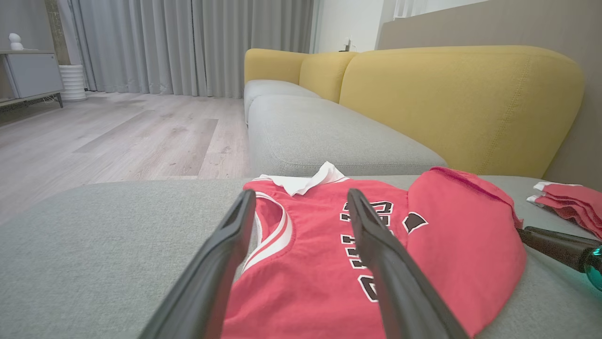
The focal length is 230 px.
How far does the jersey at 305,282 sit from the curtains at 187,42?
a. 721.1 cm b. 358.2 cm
b.

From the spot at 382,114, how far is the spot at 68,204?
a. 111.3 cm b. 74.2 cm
a.

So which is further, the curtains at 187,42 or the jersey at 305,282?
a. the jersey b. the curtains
b.

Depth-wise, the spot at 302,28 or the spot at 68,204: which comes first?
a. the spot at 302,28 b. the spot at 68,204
b.

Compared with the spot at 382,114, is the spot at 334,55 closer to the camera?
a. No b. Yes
a.

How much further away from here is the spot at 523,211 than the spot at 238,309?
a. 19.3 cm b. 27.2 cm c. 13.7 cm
a.

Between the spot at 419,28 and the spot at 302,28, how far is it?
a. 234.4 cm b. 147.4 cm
a.

